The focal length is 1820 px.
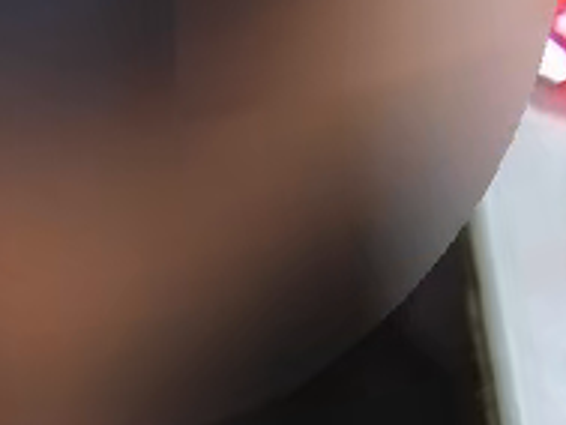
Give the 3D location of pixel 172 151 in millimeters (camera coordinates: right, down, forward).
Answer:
(-87, -49, 1448)

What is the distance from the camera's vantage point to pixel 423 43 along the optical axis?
1.467 meters

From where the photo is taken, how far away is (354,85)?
1441 millimetres

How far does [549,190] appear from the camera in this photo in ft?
2.821

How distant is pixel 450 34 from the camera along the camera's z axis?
1488mm

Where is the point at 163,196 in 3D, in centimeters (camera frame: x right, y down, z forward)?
(-9.6, -1.4, 148.5)

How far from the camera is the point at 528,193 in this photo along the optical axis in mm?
854

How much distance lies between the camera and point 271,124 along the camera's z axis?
1.443 metres

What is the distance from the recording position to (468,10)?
1.462m

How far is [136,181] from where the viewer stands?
146.4cm

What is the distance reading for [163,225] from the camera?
4.962 feet
